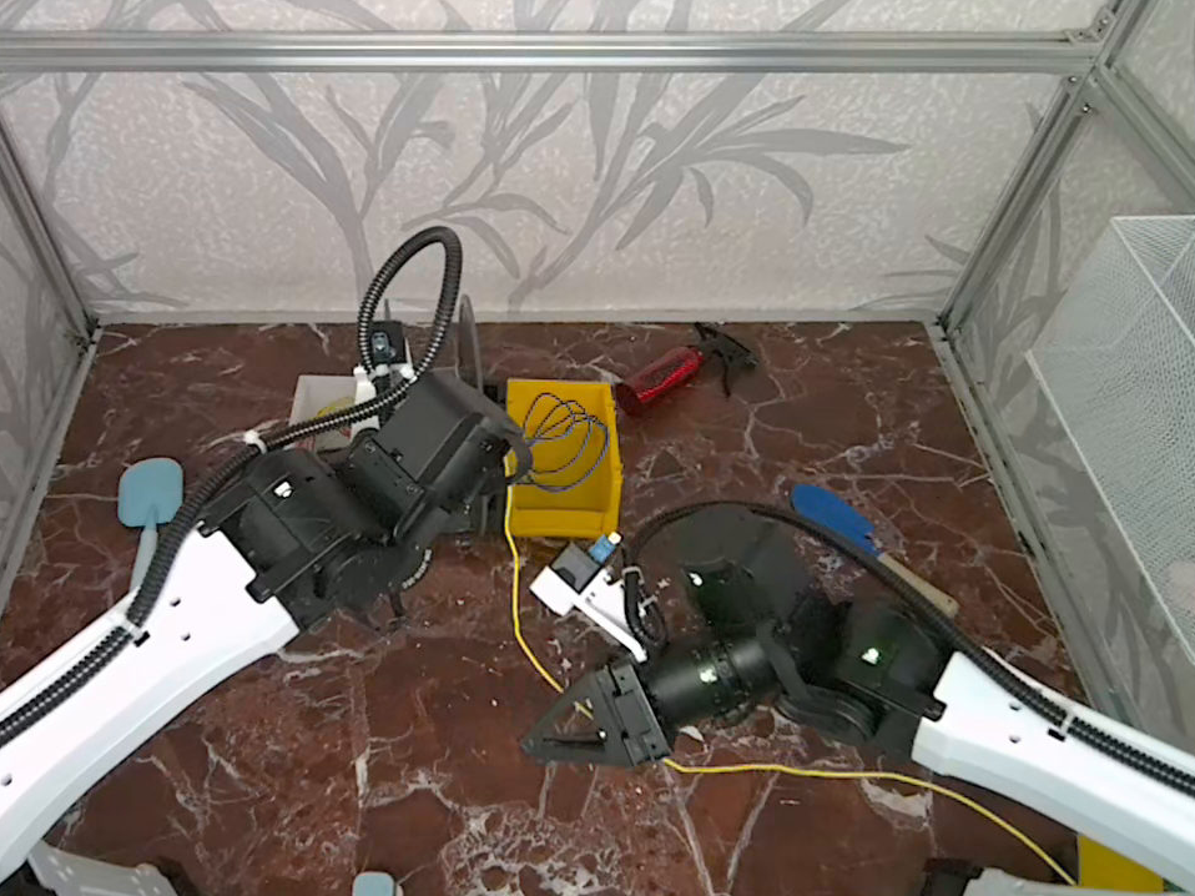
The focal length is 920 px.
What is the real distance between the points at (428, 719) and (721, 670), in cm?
38.9
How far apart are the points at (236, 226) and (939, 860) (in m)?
0.990
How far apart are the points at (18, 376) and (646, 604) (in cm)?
86.7
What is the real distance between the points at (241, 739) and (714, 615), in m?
0.521
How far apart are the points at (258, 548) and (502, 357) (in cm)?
77.3
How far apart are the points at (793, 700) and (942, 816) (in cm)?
41.9
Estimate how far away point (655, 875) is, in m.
0.807
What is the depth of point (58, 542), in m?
1.024
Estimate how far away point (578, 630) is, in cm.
95.1
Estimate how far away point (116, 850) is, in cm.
81.6
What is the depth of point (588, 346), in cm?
121.7
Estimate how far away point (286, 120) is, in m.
1.055
